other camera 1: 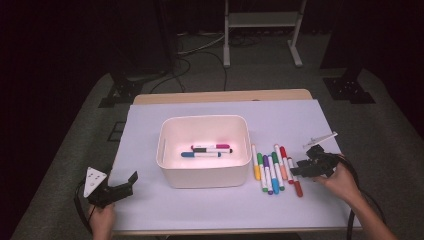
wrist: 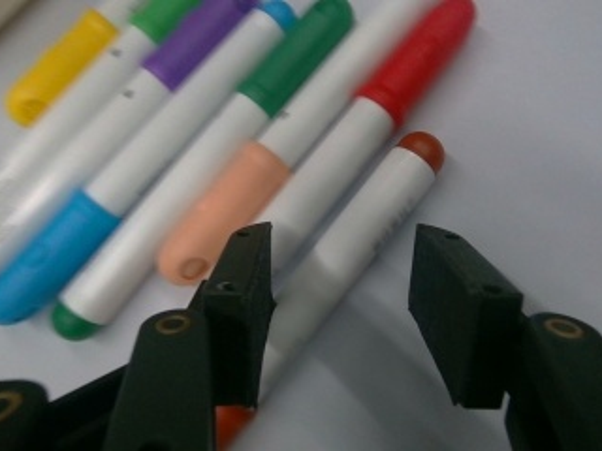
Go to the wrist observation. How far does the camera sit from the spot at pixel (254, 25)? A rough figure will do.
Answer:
Estimated at 134 mm.
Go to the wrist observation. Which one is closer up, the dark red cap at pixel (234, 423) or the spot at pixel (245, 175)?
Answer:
Looks like the dark red cap at pixel (234, 423).
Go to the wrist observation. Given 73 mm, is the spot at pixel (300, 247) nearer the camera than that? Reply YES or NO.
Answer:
NO
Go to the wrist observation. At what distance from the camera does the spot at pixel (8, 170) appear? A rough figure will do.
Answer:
Close to 134 mm.
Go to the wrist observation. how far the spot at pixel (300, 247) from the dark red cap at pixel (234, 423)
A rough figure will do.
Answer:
Estimated: 51 mm.
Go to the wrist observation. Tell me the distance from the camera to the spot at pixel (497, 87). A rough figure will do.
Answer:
I'd say 132 mm.
